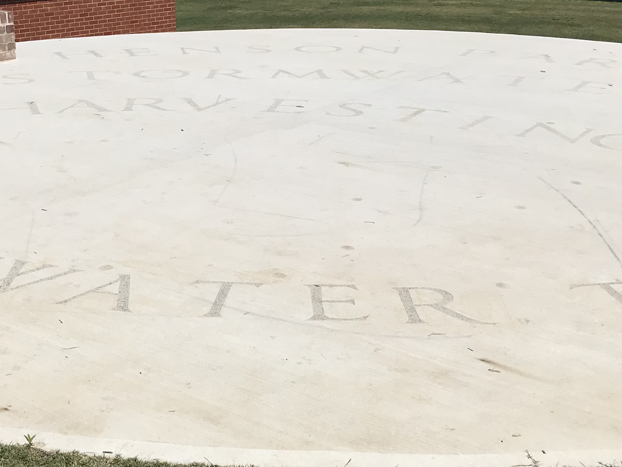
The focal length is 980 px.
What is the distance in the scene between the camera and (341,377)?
5.10m

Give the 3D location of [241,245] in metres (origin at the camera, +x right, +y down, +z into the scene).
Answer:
(-0.49, 0.09, 6.88)

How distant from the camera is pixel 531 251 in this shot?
6.86m

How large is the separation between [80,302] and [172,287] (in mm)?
595

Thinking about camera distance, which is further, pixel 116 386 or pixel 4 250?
pixel 4 250

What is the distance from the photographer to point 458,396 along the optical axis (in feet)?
16.2

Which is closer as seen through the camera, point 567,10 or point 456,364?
point 456,364

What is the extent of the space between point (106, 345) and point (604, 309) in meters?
2.97

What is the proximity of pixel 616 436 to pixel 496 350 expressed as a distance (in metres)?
0.98

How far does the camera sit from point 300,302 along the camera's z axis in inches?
236

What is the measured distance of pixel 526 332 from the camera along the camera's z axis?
5647mm

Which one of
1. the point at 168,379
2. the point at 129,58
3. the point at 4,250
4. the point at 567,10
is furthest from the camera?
the point at 567,10

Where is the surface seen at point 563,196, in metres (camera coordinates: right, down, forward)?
(2.06, -0.30, 8.05)

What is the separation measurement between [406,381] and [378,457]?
768 millimetres

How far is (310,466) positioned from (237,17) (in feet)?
59.0

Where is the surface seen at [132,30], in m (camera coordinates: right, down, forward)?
(-3.28, -3.72, 17.82)

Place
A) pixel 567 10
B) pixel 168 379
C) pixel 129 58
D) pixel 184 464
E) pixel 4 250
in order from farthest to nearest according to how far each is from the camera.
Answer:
1. pixel 567 10
2. pixel 129 58
3. pixel 4 250
4. pixel 168 379
5. pixel 184 464

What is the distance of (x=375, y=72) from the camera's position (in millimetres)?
13421

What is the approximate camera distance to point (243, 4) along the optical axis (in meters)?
24.1

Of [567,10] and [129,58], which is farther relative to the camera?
[567,10]

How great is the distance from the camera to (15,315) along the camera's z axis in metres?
5.71

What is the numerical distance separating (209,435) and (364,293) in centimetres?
190

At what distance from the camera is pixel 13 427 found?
4.53m
